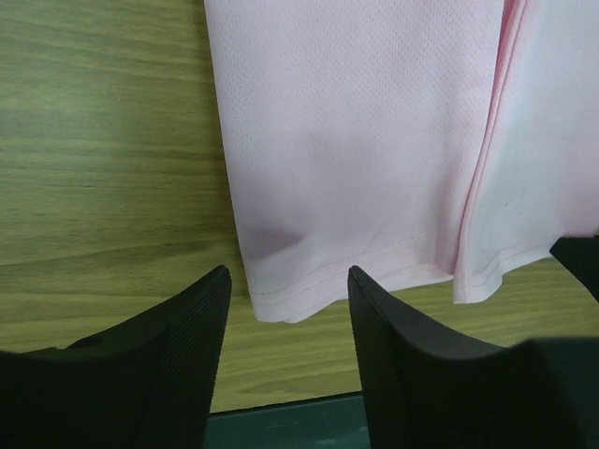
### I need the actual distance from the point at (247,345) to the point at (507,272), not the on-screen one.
They're about 0.171 metres apart.

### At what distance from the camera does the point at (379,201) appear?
It's roughly 0.176 metres from the lens.

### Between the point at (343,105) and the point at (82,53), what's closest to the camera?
The point at (82,53), by the look of it.

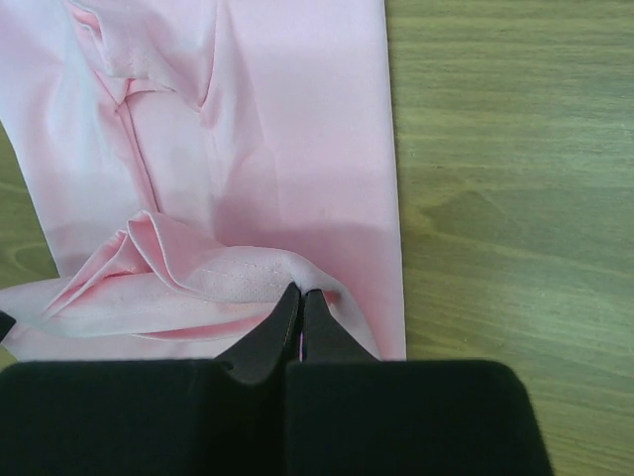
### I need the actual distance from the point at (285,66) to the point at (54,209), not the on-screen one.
They're about 0.187 metres apart.

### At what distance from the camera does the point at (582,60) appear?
It's roughly 0.159 metres from the lens.

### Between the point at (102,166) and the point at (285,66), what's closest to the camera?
The point at (285,66), by the look of it.

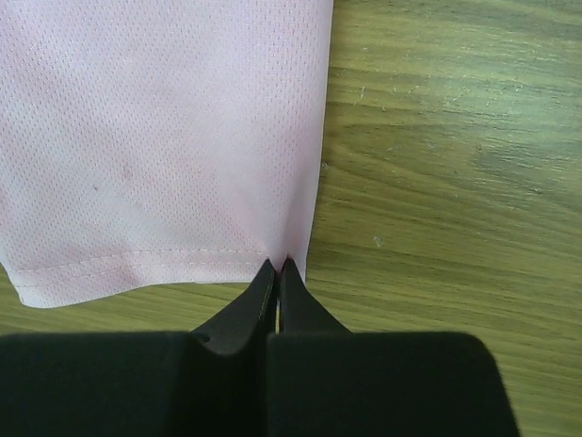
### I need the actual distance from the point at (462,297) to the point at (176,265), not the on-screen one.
They're about 0.119 metres apart.

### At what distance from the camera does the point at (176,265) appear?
It's roughly 0.154 metres from the lens.

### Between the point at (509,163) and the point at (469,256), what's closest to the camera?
The point at (509,163), by the look of it.

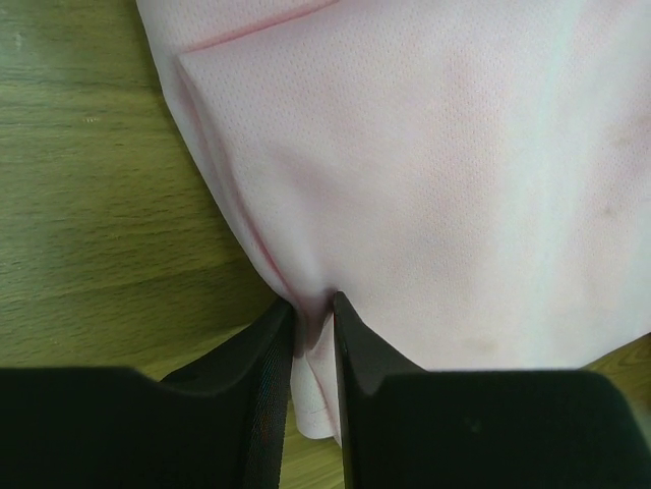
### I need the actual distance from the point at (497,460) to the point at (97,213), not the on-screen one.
They're about 0.117 metres apart.

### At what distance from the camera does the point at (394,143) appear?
It's roughly 0.119 metres from the lens.

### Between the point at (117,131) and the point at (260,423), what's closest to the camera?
The point at (260,423), by the look of it.

